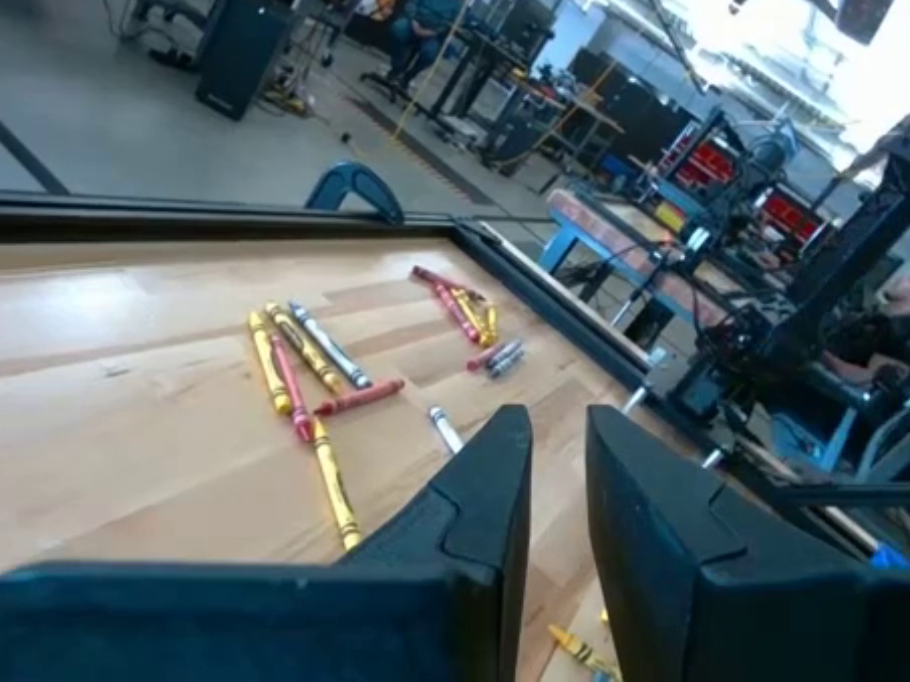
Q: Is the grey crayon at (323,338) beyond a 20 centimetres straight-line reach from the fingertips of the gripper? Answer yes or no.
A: Yes.
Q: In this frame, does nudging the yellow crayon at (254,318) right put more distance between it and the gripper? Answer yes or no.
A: No.
